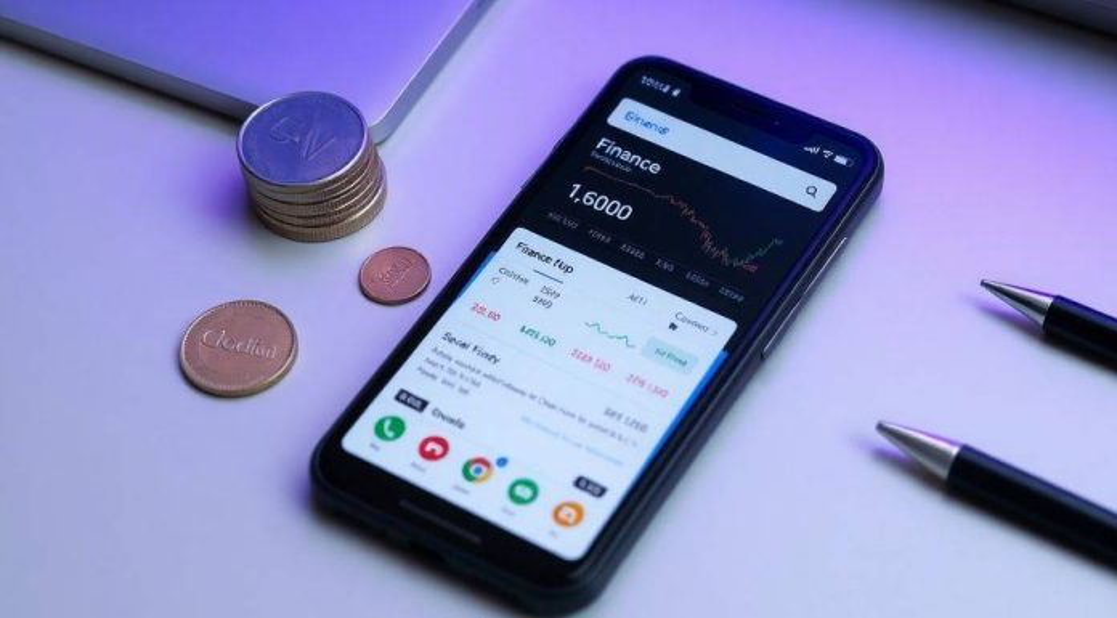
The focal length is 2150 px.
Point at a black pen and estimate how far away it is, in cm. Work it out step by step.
Pixel: (1011, 491)
Edge pixels: (877, 424), (1114, 543)
Size in the image = sqrt((1114 - 877)**2 + (543 - 424)**2) = 265 px
Real size ~ 6.2 cm
Distance = focal length * real size / size in the image = 2150 * 6.2 / 265 = 50.3 cm
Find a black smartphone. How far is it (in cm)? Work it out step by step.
Pixel: (596, 333)
Edge pixels: (413, 544), (793, 111)
Size in the image = sqrt((793 - 413)**2 + (544 - 111)**2) = 576 px
Real size ~ 14.1 cm
Distance = focal length * real size / size in the image = 2150 * 14.1 / 576 = 52.6 cm
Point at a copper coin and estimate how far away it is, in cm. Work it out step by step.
Pixel: (238, 349)
Edge pixels: (178, 363), (294, 333)
Size in the image = sqrt((294 - 178)**2 + (363 - 333)**2) = 120 px
Real size ~ 3.0 cm
Distance = focal length * real size / size in the image = 2150 * 3.0 / 120 = 53.8 cm
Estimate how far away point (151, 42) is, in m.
0.577
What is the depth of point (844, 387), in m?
0.529
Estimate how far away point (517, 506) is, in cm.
49.9
